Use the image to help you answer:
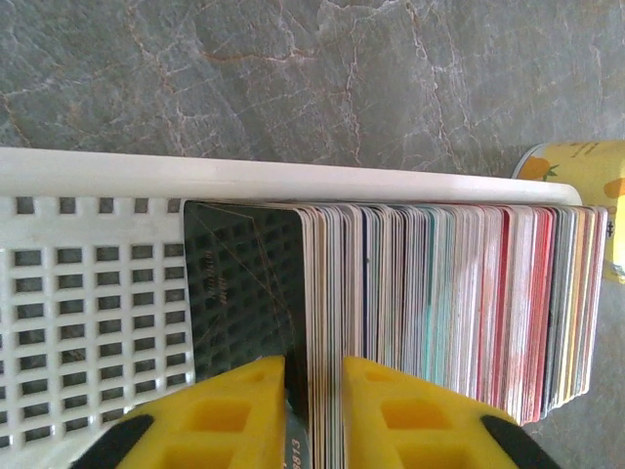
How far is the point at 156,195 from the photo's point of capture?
3.29 inches

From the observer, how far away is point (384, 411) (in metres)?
0.07

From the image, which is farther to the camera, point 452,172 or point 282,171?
point 452,172

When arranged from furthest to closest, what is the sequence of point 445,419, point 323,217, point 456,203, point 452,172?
point 452,172
point 456,203
point 323,217
point 445,419

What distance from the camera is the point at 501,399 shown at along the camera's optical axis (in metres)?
0.13

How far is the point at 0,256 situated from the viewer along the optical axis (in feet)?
0.33

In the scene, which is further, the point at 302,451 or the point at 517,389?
the point at 517,389

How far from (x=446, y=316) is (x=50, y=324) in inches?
4.50

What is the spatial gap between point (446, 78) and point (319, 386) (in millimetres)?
152

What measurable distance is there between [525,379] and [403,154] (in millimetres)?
102

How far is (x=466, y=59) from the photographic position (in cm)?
18.4

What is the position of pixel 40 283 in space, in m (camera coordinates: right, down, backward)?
(-0.077, 0.015, -0.105)

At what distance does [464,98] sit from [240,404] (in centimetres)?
17.5

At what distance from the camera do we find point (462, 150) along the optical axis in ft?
0.63

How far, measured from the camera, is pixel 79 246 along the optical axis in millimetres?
109

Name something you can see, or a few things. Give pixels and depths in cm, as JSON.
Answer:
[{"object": "white tray", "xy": [98, 293], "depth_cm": 11.2}]

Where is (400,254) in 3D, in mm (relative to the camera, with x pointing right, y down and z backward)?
(22, 6, -100)

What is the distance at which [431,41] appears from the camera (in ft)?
0.56
